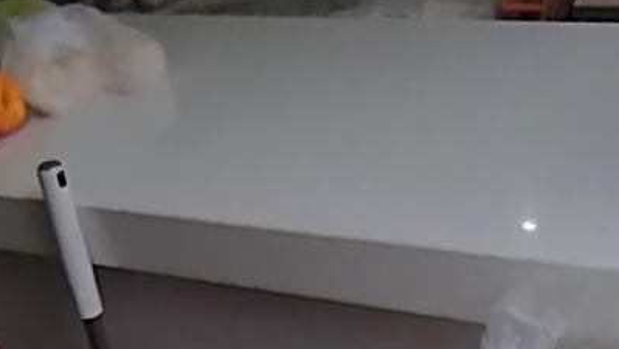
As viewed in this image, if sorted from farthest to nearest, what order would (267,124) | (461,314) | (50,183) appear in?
(267,124), (50,183), (461,314)

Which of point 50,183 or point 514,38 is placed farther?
point 514,38

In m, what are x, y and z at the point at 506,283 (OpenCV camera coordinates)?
(0.148, 0.082, 0.644)

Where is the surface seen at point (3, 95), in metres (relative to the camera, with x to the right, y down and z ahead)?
(-0.328, -0.085, 0.975)

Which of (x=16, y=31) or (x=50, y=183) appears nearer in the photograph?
(x=50, y=183)

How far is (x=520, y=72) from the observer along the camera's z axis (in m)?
1.20

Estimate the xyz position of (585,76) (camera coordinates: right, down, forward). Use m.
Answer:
(0.365, -0.129, 1.120)

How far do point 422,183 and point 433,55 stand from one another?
0.23m

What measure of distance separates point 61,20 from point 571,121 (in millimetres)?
669

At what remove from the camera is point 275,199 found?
1483 millimetres

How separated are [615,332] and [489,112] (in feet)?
2.36

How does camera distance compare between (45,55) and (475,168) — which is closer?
(45,55)

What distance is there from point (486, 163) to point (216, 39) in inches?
18.62

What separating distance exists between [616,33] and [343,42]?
49.1cm

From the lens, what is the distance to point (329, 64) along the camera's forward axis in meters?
1.45

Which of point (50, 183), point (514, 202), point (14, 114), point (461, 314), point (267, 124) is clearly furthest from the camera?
point (267, 124)

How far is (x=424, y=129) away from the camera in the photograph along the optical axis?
4.624ft

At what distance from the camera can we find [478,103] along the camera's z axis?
51.55 inches

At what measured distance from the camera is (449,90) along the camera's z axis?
136.3cm

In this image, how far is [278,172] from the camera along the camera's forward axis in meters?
1.49

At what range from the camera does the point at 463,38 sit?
1.27 metres

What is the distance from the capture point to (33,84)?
1.01 m

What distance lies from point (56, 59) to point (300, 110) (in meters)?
0.57
